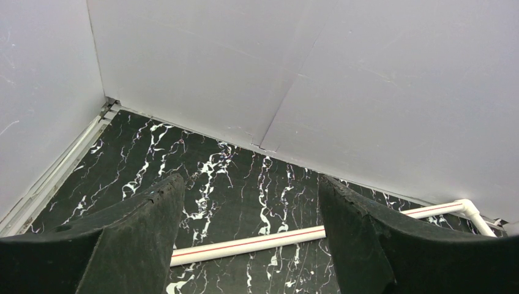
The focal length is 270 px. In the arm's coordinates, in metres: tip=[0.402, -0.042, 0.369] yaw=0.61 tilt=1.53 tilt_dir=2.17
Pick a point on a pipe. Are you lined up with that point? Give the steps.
Pipe: at (206, 252)
Spot straight below the gripper: (190, 292)
Offset right in the image ≈ 0.017 m
Offset up in the image ≈ 0.061 m
Image right, in the arm's axes = (cos(yaw), sin(yaw)) = (cos(0.61), sin(0.61)) = (0.820, 0.573)
Image up, in the arm's axes = (-sin(yaw), cos(yaw)) = (-0.573, 0.820)
Move = offset right × image right + offset up × image up = 0.017 × (0.820, 0.573) + 0.061 × (-0.573, 0.820) = (-0.021, 0.060) m
Target = tip + move = (0.402, -0.042) + (-0.021, 0.060) = (0.381, 0.018) m
Length of the move = √((-0.021)² + 0.060²) = 0.064 m
Lined up (within 0.02 m)? 0.064 ≥ 0.02, so no
